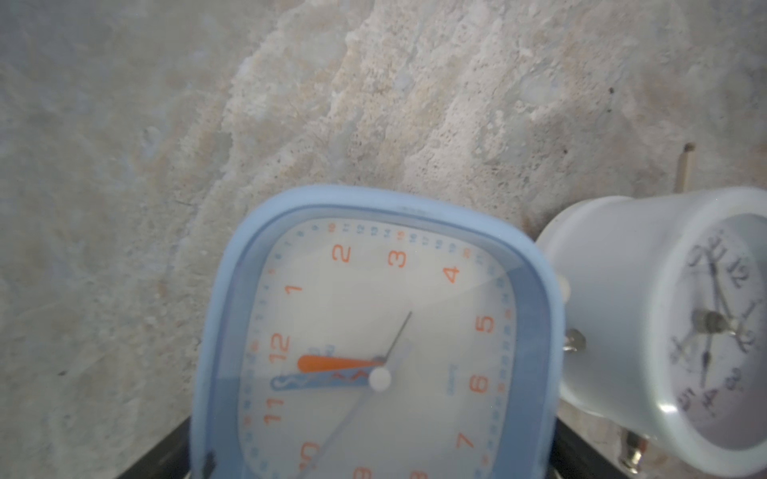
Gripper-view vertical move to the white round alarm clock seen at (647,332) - Up
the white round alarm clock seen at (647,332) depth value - 7.1 cm
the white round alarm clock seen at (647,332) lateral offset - 7.1 cm to the right
